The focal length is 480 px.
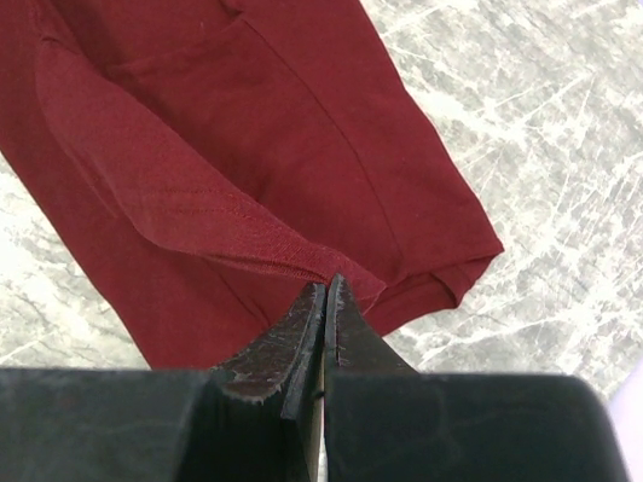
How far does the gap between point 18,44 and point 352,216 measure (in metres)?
0.24

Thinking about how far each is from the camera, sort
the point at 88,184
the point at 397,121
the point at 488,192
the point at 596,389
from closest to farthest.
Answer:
the point at 88,184 < the point at 397,121 < the point at 488,192 < the point at 596,389

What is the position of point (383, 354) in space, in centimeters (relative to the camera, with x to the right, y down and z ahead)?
(1.1, 2.1, 8.6)

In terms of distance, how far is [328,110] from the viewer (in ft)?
1.12

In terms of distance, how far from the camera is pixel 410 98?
359mm

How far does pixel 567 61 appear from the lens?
0.41 m

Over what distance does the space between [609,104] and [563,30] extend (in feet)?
0.27

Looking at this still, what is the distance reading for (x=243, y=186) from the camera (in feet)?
1.09

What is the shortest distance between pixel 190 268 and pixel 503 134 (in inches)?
10.78

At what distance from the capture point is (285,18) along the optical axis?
13.07 inches

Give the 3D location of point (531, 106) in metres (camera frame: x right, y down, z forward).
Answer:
(0.182, -0.116, 0.399)

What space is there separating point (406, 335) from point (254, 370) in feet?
1.02

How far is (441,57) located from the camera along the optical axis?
0.37 metres

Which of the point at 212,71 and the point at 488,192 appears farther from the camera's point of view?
the point at 488,192

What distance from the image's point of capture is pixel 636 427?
1.417 ft

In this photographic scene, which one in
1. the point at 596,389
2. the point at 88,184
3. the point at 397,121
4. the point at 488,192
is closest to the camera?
the point at 88,184

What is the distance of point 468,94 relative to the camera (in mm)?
382

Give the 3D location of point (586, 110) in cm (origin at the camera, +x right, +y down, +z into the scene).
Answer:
(24.1, -11.9, 41.5)

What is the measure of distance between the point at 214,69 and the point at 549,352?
0.36m

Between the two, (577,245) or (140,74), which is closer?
(140,74)

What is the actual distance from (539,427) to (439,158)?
351 mm

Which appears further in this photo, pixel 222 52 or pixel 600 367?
pixel 600 367

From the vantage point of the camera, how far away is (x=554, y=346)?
41.5cm
